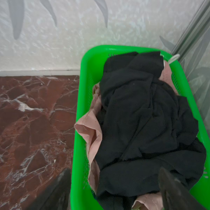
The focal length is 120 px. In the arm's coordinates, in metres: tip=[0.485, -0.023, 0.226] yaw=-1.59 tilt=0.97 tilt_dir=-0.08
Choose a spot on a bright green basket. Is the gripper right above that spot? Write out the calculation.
Bright green basket: at (87, 60)
Going straight down, the gripper lands at: (105, 173)
Error right in the picture ≈ -0.052 m
Error up in the picture ≈ 0.235 m
Picture right, in the arm's axes = (cos(yaw), sin(yaw)) = (cos(-1.59), sin(-1.59)) = (-0.019, -1.000)
Picture up, in the arm's axes = (-sin(yaw), cos(yaw)) = (1.000, -0.019)
Move = error right · picture right + error up · picture up = -0.052 · (-0.019, -1.000) + 0.235 · (1.000, -0.019) = (0.236, 0.048) m
Goal = tip + move = (0.485, -0.023) + (0.236, 0.048) = (0.721, 0.025) m
Length of the move = √(0.236² + 0.048²) = 0.241 m
Lined up (within 0.02 m)? 0.241 ≥ 0.02, so no
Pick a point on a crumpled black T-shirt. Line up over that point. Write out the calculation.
Crumpled black T-shirt: at (146, 118)
Going straight down, the gripper lands at: (105, 173)
Error right in the picture ≈ 0.074 m
Error up in the picture ≈ 0.087 m
Picture right, in the arm's axes = (cos(yaw), sin(yaw)) = (cos(-1.59), sin(-1.59)) = (-0.019, -1.000)
Picture up, in the arm's axes = (-sin(yaw), cos(yaw)) = (1.000, -0.019)
Move = error right · picture right + error up · picture up = 0.074 · (-0.019, -1.000) + 0.087 · (1.000, -0.019) = (0.086, -0.076) m
Goal = tip + move = (0.485, -0.023) + (0.086, -0.076) = (0.571, -0.099) m
Length of the move = √(0.086² + (-0.076)²) = 0.115 m
Lined up to begin with (within 0.02 m)? 0.115 ≥ 0.02, so no
